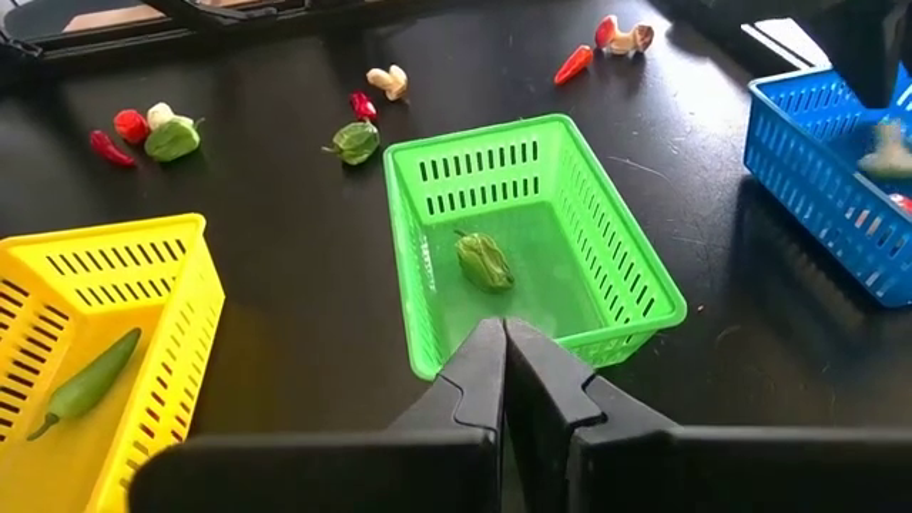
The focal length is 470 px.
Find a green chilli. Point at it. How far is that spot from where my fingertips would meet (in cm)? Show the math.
Where the fingertips would meet: at (510, 337), depth: about 10.9 cm
Green chilli: at (86, 381), depth: about 23.7 cm
Forward = object depth - fingertip depth = 23.7 - 10.9 = 12.8 cm
Right of the fingertips: about -20.6 cm
Down from the fingertips: about 4.5 cm
Total distance = sqrt(forward^2 + right^2 + down^2) = sqrt(12.8^2 + (-20.6)^2 + 4.5^2) = 24.7 cm
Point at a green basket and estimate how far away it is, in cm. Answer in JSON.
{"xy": [535, 242], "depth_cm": 29.1}
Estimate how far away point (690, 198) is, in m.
0.308
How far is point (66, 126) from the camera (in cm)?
43.9
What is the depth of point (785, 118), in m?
0.264
